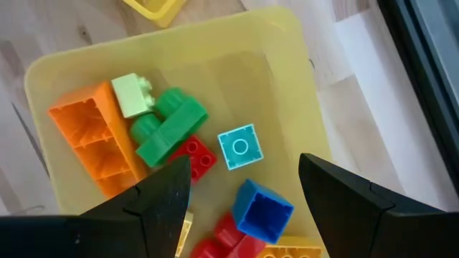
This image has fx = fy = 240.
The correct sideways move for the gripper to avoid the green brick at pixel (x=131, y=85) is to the right.
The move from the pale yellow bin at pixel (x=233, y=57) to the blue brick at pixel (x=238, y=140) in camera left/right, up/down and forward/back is 0.4 centimeters to the right, 7.8 centimeters down and 2.5 centimeters back.
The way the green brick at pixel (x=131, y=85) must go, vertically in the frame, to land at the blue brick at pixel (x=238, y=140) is down.
